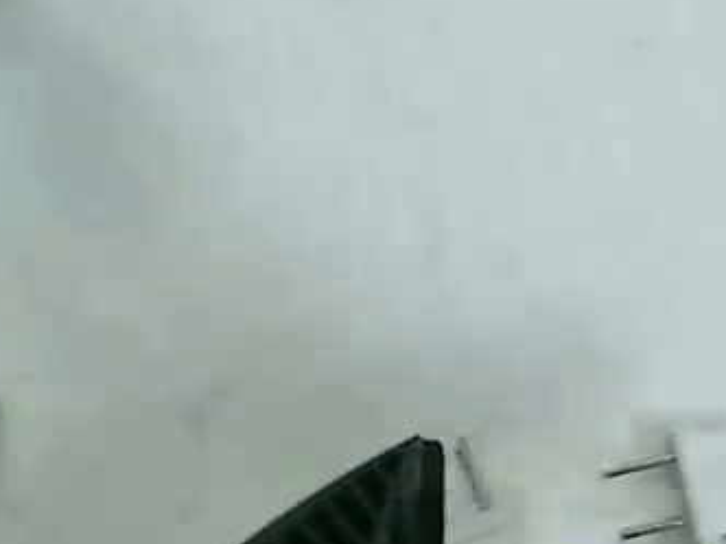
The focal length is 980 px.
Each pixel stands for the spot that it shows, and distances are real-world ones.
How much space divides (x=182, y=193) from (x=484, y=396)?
0.077 meters

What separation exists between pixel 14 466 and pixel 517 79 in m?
0.149

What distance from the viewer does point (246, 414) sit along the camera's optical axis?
224 mm

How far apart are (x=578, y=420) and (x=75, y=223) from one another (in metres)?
0.117

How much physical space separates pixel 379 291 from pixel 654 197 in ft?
0.197

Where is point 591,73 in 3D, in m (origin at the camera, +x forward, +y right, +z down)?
(0.190, 0.044, -0.039)

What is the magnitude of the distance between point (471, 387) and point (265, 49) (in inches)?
3.17

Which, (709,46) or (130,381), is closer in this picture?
(709,46)

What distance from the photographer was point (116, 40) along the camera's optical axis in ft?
0.718

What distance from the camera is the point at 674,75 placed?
0.186 metres

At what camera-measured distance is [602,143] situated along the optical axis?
19.1 cm

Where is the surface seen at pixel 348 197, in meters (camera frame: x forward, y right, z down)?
(0.208, -0.003, -0.015)

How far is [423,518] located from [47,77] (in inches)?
5.69

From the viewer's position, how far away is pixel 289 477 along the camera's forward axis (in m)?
0.224

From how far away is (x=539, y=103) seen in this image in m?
0.194

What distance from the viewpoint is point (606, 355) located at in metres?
0.196

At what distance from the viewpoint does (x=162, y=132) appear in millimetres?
218

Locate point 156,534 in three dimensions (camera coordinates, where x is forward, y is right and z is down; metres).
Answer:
(0.238, -0.048, 0.062)

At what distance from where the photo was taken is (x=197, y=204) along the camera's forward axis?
218mm
